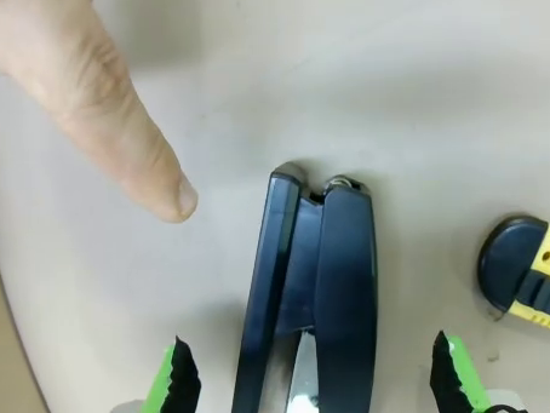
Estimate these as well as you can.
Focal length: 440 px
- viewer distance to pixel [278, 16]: 16cm
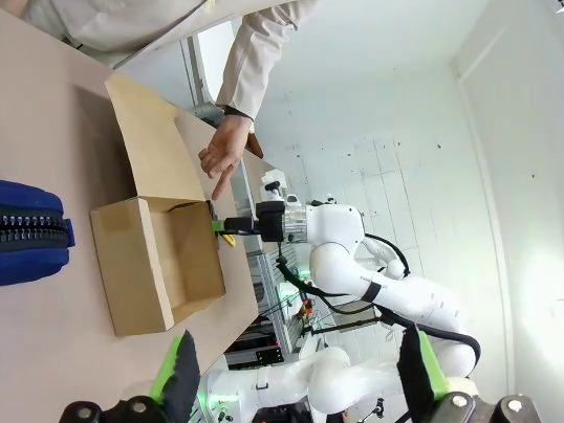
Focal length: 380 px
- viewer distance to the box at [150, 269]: 47cm
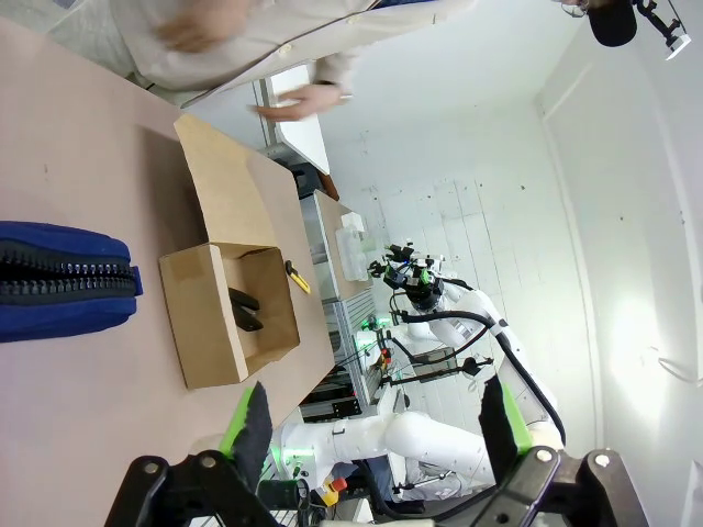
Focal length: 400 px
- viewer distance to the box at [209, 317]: 48cm
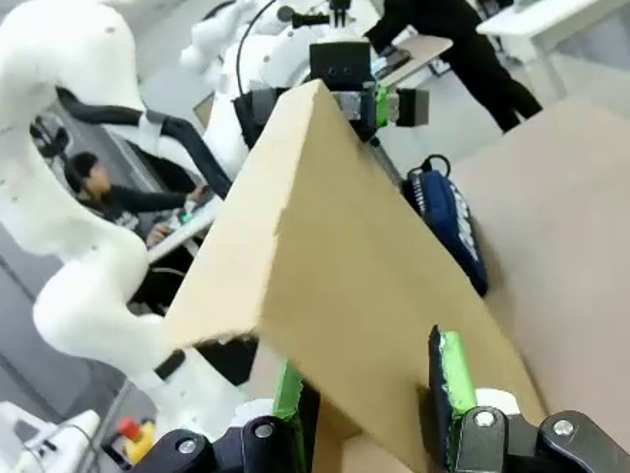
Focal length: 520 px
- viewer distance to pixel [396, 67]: 194cm
